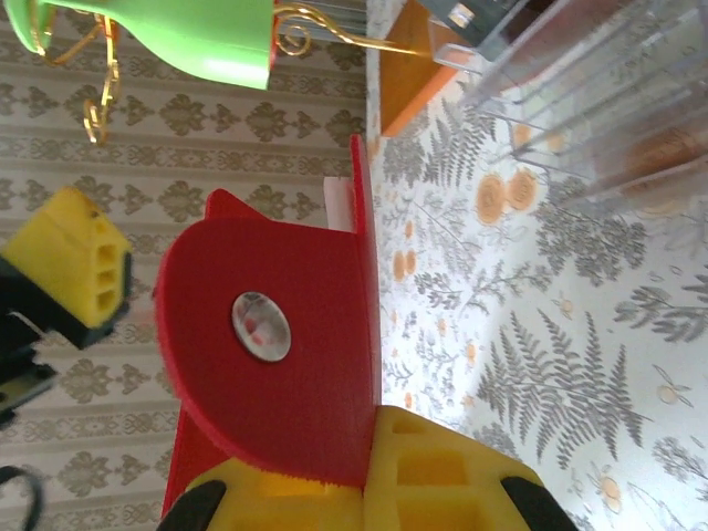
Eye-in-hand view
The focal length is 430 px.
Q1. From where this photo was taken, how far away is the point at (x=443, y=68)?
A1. Approximately 15.3 in.

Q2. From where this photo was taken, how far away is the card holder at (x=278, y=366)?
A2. Approximately 2.4 in.

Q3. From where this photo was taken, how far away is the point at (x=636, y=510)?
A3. Approximately 8.4 in.

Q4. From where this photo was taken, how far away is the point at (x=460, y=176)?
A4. Approximately 15.4 in.

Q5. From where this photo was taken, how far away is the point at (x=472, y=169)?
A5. Approximately 14.6 in.

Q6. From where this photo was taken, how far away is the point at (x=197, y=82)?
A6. Approximately 27.7 in.

